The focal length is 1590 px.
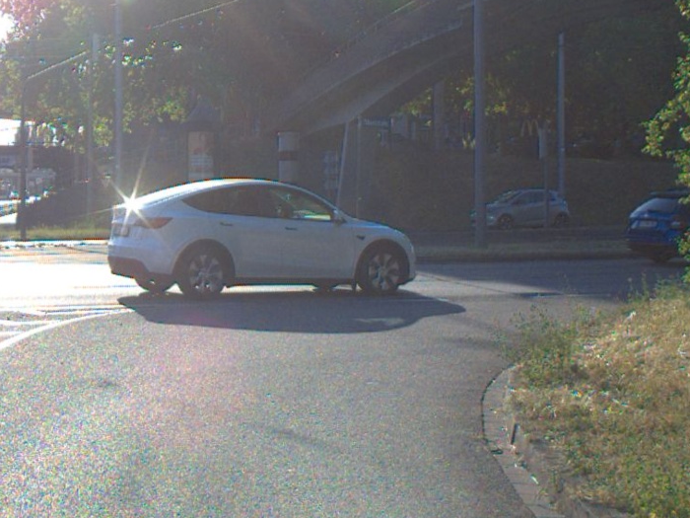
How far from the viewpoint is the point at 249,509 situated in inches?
304

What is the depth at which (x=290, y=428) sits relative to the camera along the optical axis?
34.7 ft

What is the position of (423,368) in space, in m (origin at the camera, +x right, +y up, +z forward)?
(0.68, -0.92, 14.41)

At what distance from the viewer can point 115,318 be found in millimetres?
18893

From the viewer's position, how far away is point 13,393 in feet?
39.0

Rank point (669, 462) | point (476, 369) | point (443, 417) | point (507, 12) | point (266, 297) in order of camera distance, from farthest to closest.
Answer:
point (507, 12)
point (266, 297)
point (476, 369)
point (443, 417)
point (669, 462)

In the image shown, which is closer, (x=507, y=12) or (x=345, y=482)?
(x=345, y=482)

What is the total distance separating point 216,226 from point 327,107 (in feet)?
173

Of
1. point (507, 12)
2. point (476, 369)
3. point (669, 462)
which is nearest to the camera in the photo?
point (669, 462)

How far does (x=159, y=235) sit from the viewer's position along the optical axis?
21986 mm

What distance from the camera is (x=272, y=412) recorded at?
37.1 feet

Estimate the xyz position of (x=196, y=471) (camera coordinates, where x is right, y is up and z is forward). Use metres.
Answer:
(-0.82, -1.11, 8.80)

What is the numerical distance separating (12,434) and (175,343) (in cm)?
603

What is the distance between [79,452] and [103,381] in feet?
11.6

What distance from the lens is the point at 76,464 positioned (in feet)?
29.7

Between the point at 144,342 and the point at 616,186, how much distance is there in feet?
210

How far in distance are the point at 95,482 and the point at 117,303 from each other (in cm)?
1300

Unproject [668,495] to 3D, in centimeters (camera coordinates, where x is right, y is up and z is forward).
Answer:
(135, -95, 699)

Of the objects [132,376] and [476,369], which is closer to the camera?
[132,376]

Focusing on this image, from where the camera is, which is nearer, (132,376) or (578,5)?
(132,376)

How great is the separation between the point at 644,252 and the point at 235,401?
850 inches

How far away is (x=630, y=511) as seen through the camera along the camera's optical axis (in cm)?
751

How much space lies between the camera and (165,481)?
8463 millimetres
